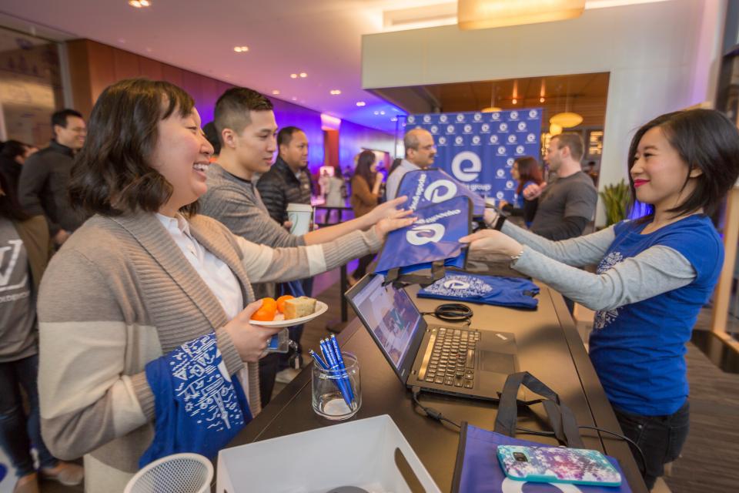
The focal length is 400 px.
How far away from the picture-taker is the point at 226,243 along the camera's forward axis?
3.93 feet

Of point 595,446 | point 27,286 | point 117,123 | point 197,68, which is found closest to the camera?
point 595,446

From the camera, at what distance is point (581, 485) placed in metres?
0.61

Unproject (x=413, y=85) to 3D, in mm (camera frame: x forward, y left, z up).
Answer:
(5125, -563, 2049)

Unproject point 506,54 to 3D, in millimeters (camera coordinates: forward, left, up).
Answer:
(4754, -1620, 2264)

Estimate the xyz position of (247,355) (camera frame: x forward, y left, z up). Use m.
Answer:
(0.88, 0.27, -0.24)

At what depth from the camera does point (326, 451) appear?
64 cm

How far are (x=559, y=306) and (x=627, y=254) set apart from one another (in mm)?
339

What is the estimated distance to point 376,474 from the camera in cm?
65

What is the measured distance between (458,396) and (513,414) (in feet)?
0.45

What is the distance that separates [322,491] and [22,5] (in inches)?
242

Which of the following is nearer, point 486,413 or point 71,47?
point 486,413

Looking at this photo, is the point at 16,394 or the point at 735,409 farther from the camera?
the point at 735,409

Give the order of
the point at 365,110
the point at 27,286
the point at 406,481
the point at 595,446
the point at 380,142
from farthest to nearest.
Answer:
the point at 380,142, the point at 365,110, the point at 27,286, the point at 595,446, the point at 406,481

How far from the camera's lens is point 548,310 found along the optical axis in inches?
57.4

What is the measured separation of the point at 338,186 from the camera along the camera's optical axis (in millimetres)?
6980

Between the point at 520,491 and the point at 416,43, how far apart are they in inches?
209

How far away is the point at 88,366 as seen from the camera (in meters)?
0.76

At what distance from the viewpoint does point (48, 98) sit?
18.5 ft

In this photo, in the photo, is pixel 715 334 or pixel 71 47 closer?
pixel 715 334

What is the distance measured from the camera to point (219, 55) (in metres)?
6.32

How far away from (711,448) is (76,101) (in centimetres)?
772

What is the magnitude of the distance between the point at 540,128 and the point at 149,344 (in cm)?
440
